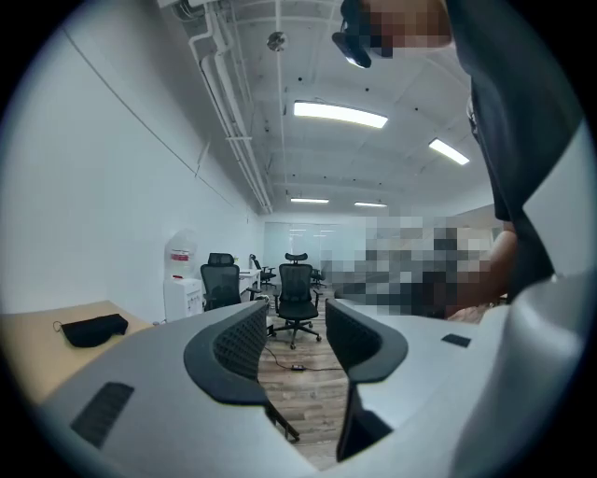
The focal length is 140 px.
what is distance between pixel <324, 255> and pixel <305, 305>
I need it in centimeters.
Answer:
367.7
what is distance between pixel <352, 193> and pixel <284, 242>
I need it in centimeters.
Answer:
345.8
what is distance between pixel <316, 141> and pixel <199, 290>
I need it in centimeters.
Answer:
379.5
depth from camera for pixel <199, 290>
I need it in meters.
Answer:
1.331
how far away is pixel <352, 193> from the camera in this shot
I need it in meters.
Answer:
5.530
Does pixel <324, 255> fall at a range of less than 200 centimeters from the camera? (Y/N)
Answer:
N.
